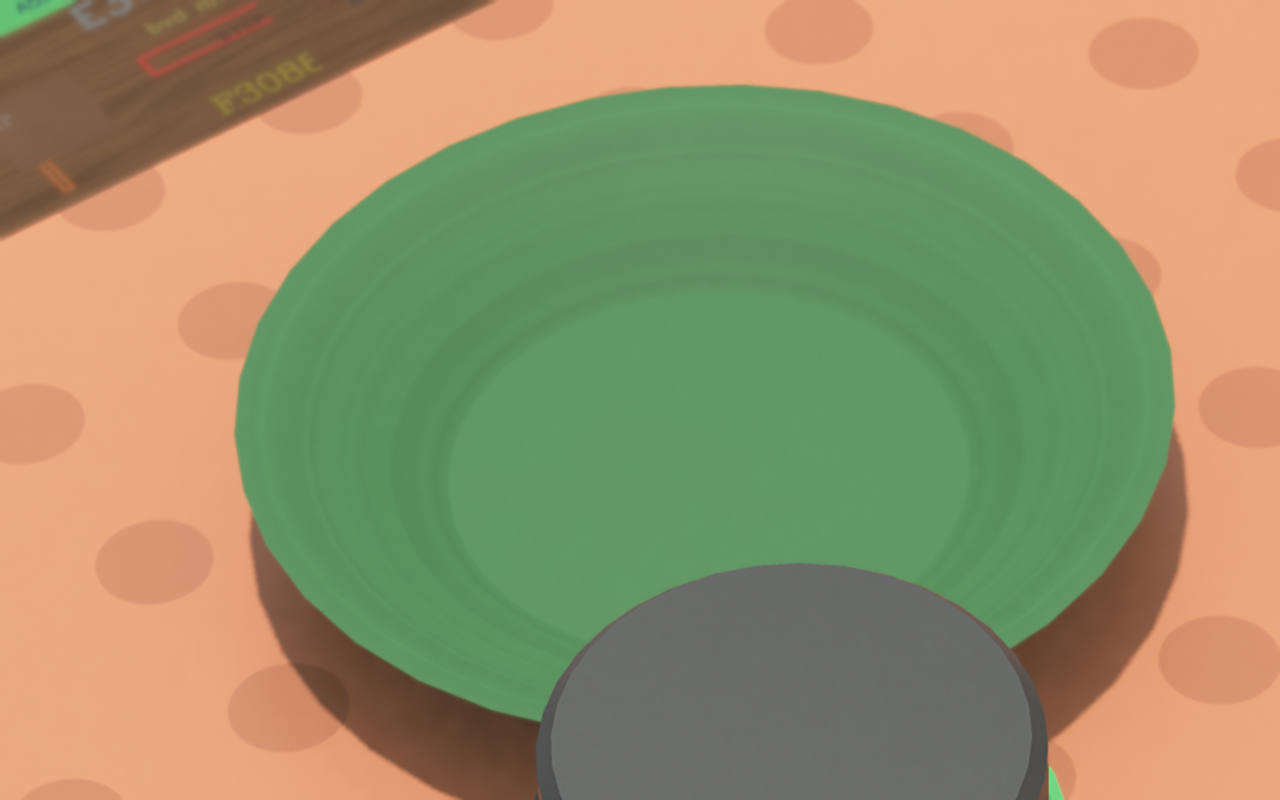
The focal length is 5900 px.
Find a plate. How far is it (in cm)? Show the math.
Location: (696, 378)
Opposite edges: (238, 460), (1159, 316)
Size in pixels = √((1159 − 238)² + (460 − 316)²) = 932 px
Actual size ≈ 15.0 cm
Distance = focal length × actual size ÷ size in pixels = 5900 × 15.0 ÷ 932 = 95.0 cm
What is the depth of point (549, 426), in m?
0.97
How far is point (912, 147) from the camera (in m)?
0.99
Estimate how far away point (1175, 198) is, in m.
1.01
